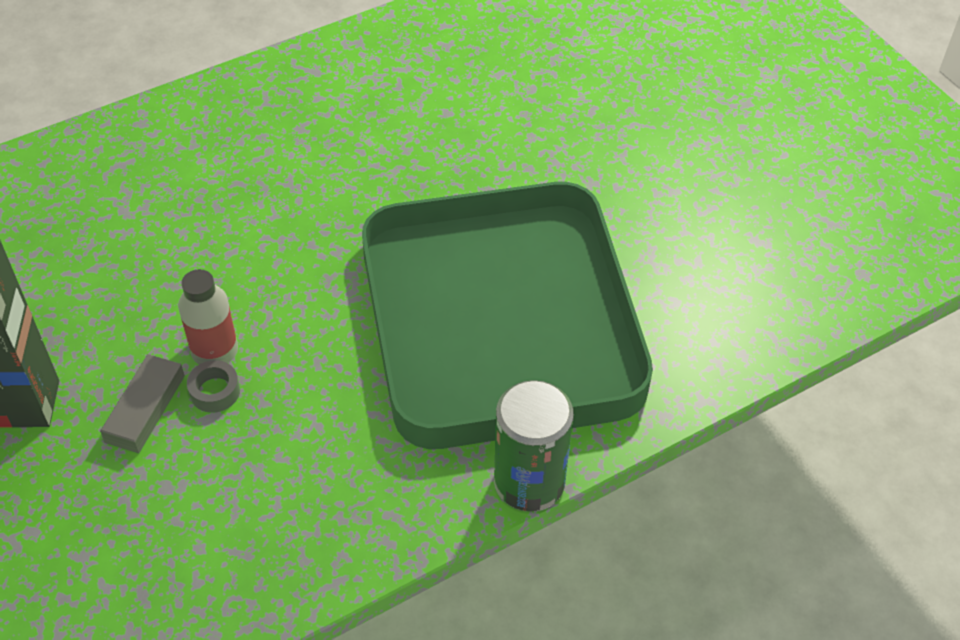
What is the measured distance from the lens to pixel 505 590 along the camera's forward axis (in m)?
1.869

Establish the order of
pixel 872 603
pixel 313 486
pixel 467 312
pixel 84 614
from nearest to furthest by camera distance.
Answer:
1. pixel 84 614
2. pixel 313 486
3. pixel 467 312
4. pixel 872 603

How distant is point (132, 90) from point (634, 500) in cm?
123.5

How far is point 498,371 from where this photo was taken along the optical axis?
1307 millimetres

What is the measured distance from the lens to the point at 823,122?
1529mm

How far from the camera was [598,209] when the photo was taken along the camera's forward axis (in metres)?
1.393

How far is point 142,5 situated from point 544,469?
5.937 feet

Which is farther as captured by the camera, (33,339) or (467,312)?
(467,312)

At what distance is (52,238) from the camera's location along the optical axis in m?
1.411

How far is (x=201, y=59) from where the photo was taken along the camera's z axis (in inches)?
99.90

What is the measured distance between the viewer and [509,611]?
1849mm

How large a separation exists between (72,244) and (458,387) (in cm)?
44.9

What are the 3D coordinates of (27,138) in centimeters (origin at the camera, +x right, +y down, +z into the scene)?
(-51.1, -20.5, 150.2)

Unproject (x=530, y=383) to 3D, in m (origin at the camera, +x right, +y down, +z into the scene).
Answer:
(0.044, 0.055, 1.154)

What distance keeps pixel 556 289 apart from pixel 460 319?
0.349 feet

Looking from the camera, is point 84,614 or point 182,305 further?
point 182,305

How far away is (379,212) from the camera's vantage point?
138.9cm
